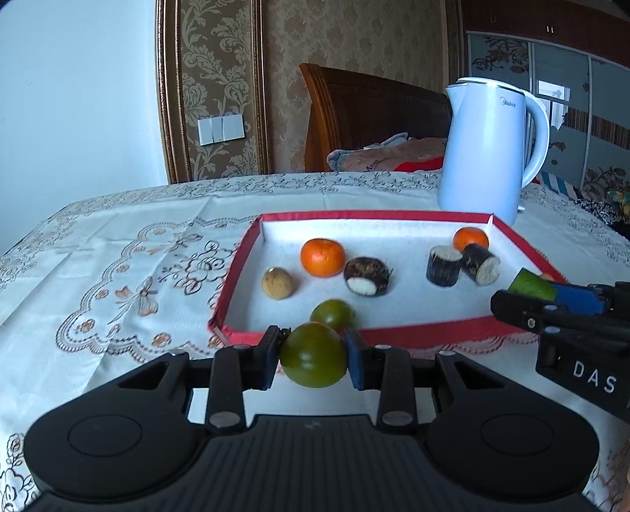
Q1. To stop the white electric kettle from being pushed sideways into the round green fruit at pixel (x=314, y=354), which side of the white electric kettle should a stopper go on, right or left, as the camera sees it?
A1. left

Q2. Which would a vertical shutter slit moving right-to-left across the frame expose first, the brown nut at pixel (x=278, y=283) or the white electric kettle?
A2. the white electric kettle

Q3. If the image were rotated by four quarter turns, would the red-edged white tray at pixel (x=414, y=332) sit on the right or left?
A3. right

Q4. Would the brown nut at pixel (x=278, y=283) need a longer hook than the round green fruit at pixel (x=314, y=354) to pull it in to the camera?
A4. yes

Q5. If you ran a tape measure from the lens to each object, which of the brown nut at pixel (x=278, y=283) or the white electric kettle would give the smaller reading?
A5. the brown nut

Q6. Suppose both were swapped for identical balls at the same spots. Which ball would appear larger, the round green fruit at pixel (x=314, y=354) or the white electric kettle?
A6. the round green fruit

